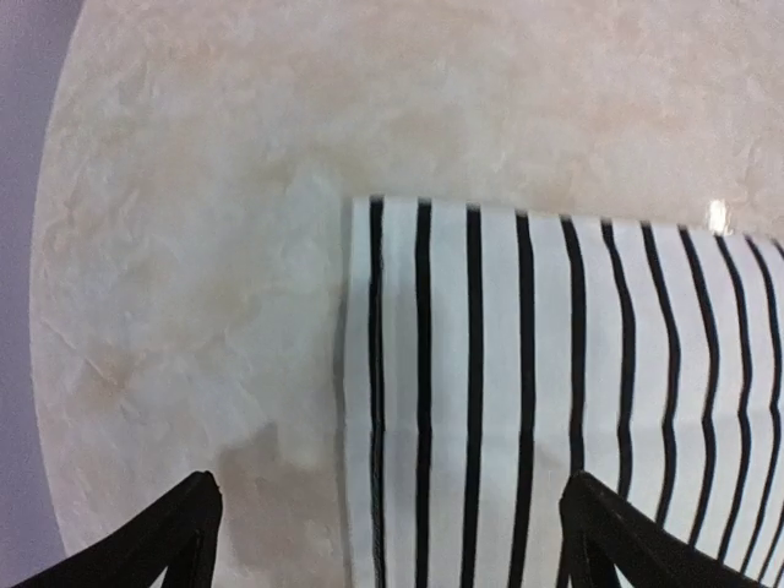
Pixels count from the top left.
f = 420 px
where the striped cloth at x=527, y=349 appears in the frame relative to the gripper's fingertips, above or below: Above.
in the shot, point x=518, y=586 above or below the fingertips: Below.
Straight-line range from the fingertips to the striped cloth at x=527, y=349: 8.5 centimeters.
